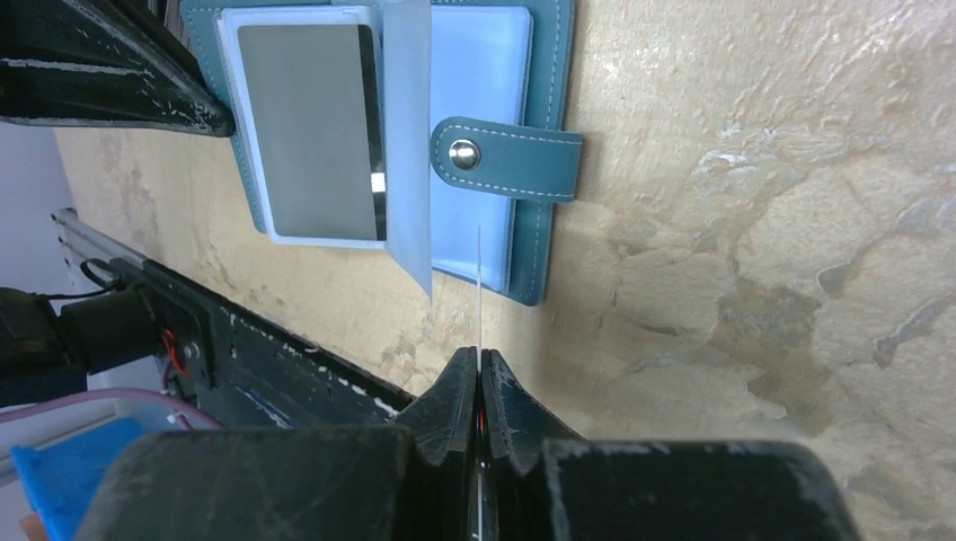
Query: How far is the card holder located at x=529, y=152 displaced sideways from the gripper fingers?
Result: right 1.5 cm
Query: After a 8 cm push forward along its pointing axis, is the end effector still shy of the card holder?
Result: no
